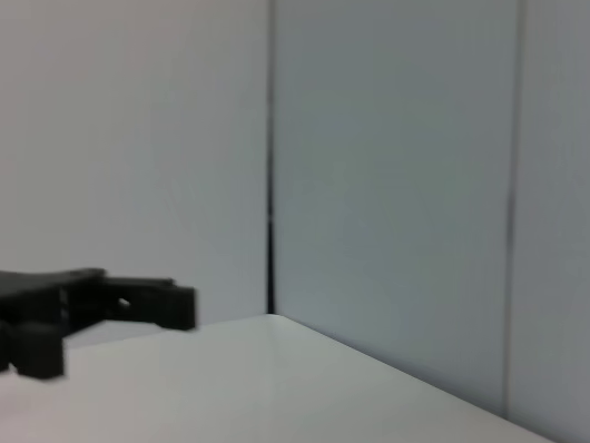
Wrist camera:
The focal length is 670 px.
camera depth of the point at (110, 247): 31.9 inches
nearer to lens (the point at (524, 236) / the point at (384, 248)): the point at (524, 236)
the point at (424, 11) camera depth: 25.7 inches
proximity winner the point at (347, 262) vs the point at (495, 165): the point at (495, 165)
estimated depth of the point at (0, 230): 29.3 inches
